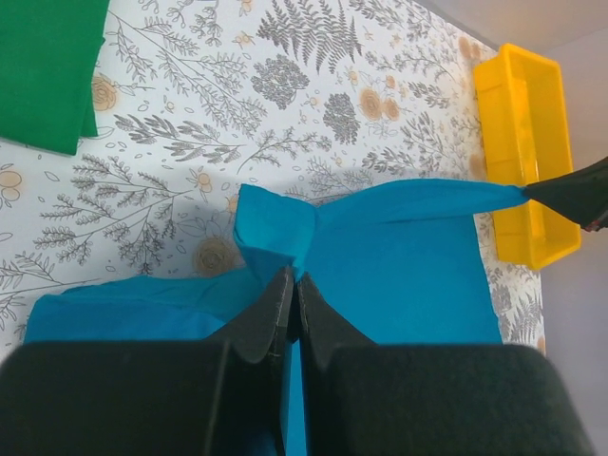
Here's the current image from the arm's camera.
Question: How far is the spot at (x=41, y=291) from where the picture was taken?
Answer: about 25.2 cm

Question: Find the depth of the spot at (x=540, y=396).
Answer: about 3.0 cm

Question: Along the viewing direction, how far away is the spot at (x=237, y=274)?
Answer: about 33.4 cm

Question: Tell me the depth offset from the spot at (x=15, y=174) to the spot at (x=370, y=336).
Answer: about 19.5 cm

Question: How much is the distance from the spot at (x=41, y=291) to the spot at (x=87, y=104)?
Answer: about 13.6 cm

